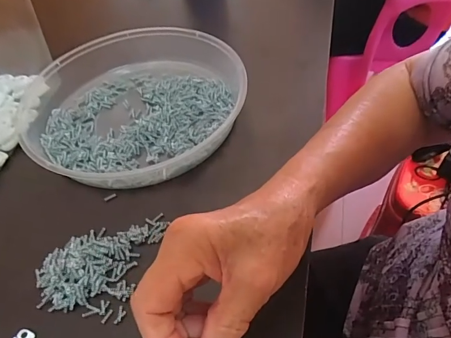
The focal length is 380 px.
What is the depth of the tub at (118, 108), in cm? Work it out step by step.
Opposite edges: (19, 108), (242, 108)
True span ≈ 24.3 cm
Span in the image = 242 − 19 = 223 px
Distance from the camera = focal length × true span ÷ span in the image = 380 × 24.3 ÷ 223 = 41.4 cm
